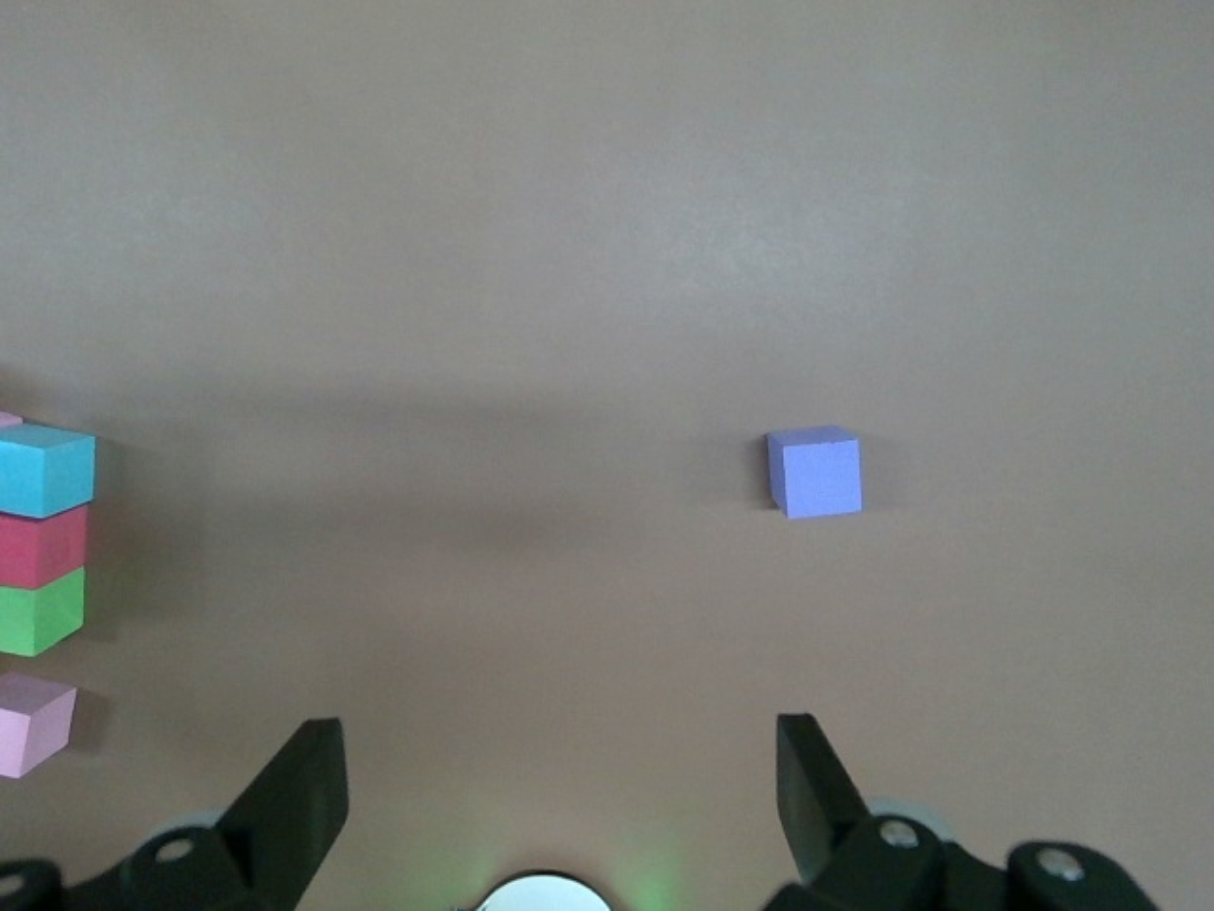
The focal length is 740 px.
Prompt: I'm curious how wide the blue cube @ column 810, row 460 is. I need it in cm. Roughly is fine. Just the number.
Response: 7

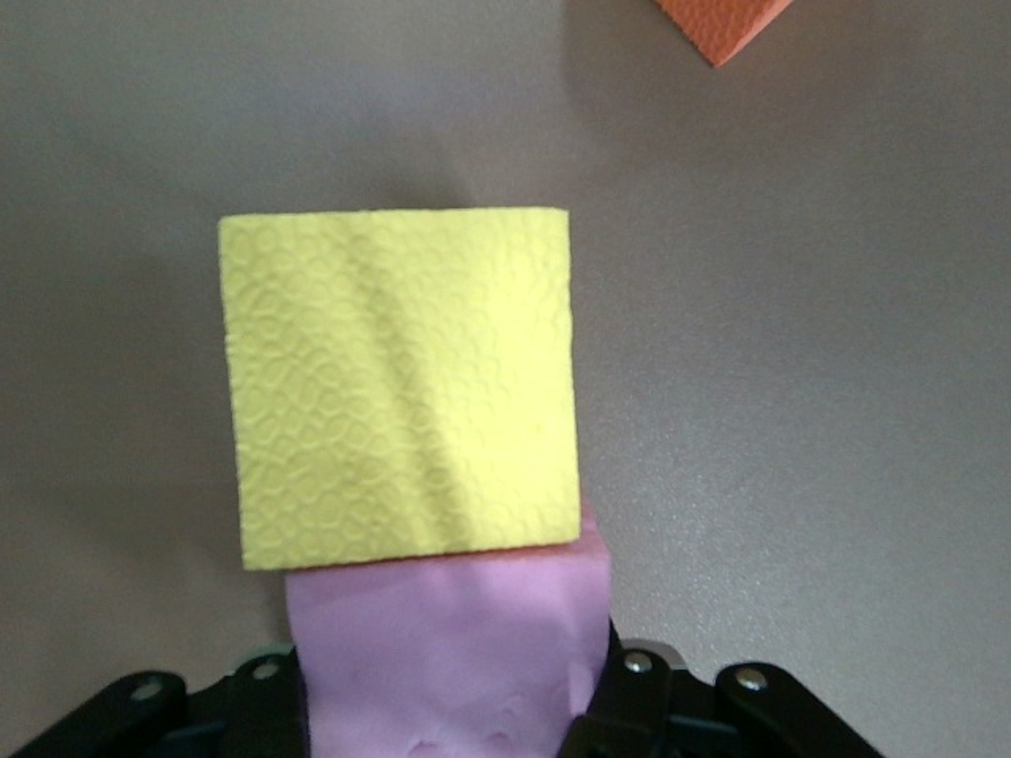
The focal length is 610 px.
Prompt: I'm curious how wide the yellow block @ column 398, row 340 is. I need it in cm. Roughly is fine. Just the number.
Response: 6

